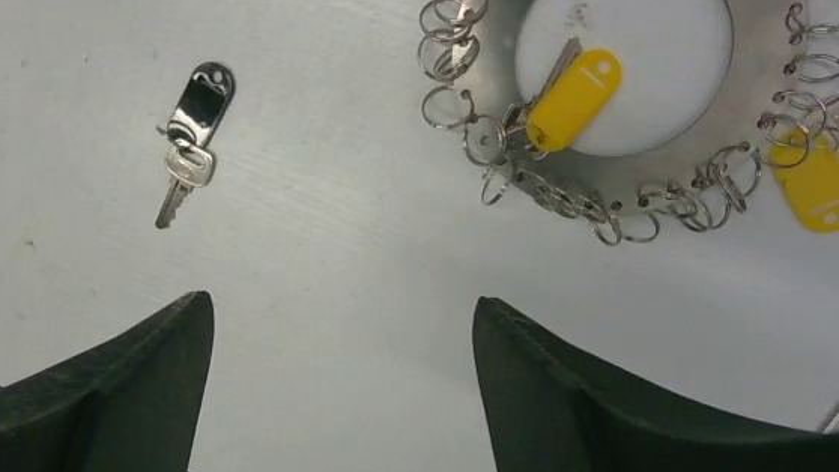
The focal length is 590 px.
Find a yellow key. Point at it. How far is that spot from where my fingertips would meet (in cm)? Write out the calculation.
Where the fingertips would meet: pixel (342, 308), depth ≈ 14.9 cm
Yellow key: pixel (579, 93), depth ≈ 25.4 cm
Ahead = object depth - fingertip depth = 25.4 - 14.9 = 10.5 cm
Right of the fingertips ≈ 10.0 cm
Down from the fingertips ≈ -7.9 cm
Distance = sqrt(ahead^2 + right^2 + down^2) = sqrt(10.5^2 + 10.0^2 + (-7.9)^2) = 16.5 cm
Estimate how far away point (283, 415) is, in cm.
33.9
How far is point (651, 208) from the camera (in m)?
0.264
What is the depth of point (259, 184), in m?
0.301
